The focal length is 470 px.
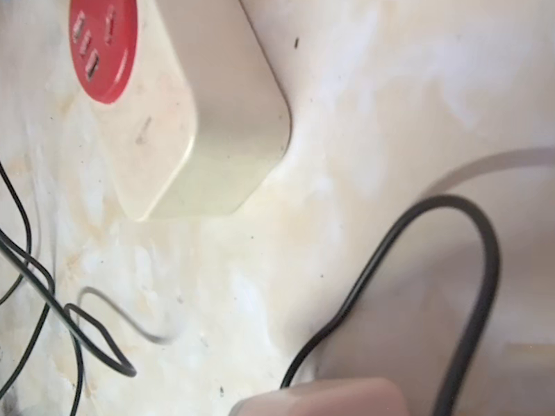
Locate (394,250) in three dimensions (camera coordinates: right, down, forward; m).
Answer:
(0.027, 0.009, 0.105)

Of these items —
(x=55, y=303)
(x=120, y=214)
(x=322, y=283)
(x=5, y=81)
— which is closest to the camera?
(x=322, y=283)

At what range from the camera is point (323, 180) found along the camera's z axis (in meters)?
0.120

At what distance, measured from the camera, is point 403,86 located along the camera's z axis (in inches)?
3.99

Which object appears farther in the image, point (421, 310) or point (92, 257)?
point (92, 257)

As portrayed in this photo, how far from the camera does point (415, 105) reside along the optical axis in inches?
3.92

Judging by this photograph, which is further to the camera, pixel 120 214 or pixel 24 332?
pixel 24 332

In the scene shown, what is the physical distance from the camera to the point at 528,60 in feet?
0.268

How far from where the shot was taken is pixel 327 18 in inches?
4.59

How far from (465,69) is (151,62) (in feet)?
0.241

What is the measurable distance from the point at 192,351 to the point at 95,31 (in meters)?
0.100

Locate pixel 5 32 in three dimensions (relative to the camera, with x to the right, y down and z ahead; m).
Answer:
(-0.152, -0.091, 0.298)

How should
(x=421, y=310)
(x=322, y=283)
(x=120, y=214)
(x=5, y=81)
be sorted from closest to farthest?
(x=421, y=310), (x=322, y=283), (x=120, y=214), (x=5, y=81)

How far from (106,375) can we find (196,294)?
9.3cm

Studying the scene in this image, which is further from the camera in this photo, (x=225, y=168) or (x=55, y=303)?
(x=55, y=303)

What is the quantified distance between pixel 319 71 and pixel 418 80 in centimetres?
2.9

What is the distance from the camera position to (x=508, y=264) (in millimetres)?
85

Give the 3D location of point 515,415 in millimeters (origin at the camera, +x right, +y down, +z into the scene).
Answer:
(47, 38, 85)

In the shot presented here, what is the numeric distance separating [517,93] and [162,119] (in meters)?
0.080

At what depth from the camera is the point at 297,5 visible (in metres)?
0.124

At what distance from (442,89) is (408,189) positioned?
0.068 feet

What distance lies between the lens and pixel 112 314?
220 millimetres

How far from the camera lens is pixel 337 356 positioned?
0.119 meters
